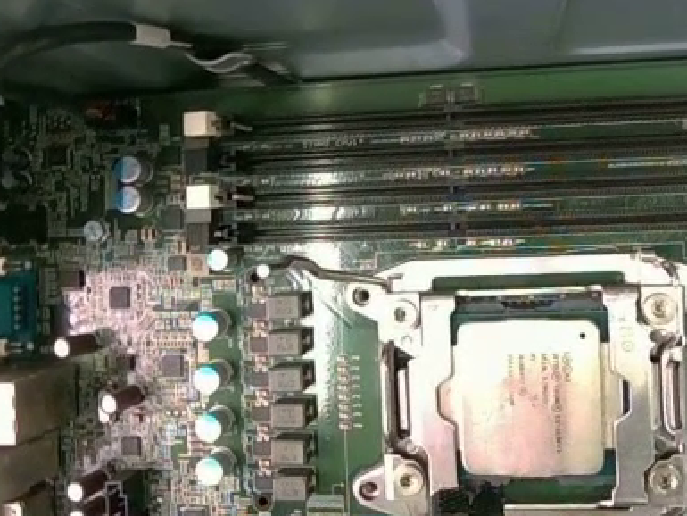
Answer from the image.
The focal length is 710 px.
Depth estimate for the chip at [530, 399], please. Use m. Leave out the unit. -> 0.188
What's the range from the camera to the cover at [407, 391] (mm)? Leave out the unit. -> 200
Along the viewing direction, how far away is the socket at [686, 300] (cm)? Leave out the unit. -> 18.5
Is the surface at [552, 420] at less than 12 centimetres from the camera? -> No.
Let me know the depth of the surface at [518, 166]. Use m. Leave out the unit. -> 0.193
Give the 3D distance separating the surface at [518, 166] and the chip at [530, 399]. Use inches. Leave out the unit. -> 2.5
